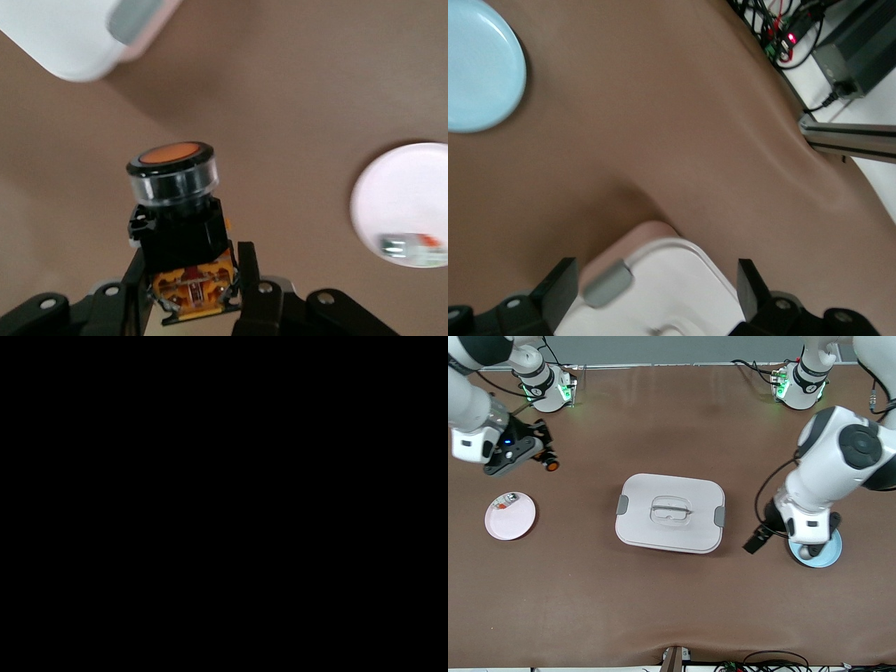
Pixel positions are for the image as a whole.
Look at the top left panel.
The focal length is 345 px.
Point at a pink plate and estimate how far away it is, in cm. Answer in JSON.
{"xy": [443, 179], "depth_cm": 47.7}
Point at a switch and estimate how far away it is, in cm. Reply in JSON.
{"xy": [174, 214], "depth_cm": 13.0}
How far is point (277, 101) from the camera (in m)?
0.505
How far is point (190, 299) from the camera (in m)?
0.137
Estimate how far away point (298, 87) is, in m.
0.496
